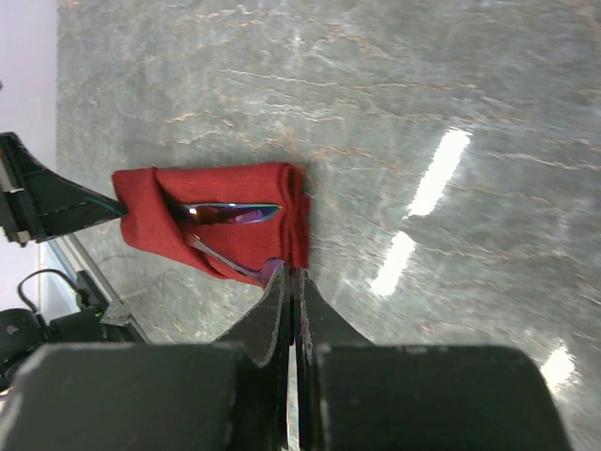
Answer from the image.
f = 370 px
Q1. How big is the depth gap between the spot at (585, 100) and the spot at (386, 417)? Round it.
A1. around 12 centimetres

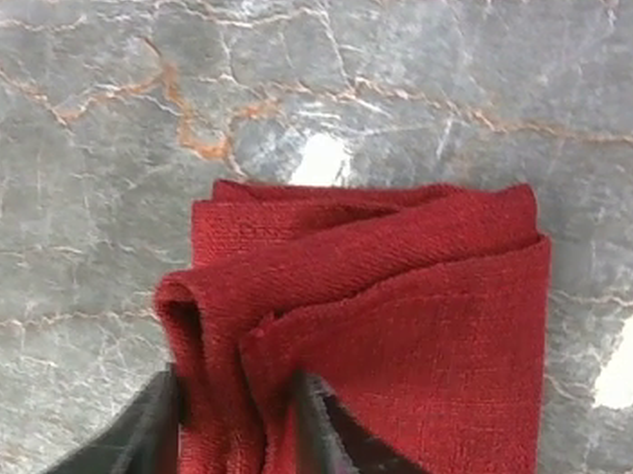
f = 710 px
Q2. How big is the depth gap between the spot at (215, 65) and the spot at (217, 321)? Round it.
A2. around 6 centimetres

